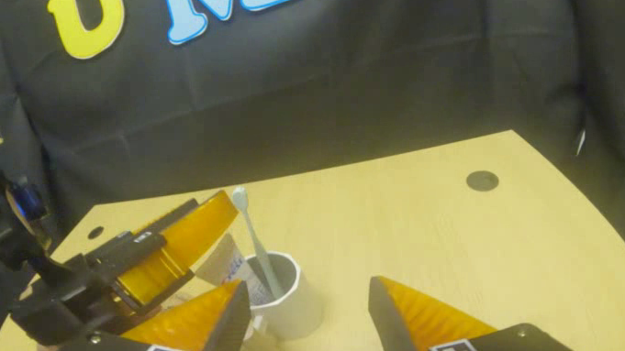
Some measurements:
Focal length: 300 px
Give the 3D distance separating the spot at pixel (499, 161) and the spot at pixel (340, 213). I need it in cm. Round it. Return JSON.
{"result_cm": 29}
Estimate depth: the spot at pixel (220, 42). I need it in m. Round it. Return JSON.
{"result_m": 0.53}
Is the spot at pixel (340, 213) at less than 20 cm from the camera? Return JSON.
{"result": false}
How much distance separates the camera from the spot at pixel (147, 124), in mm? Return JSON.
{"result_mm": 653}
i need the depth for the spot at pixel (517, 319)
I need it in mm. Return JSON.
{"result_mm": 210}
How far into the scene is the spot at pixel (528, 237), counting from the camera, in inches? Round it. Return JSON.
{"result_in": 11}
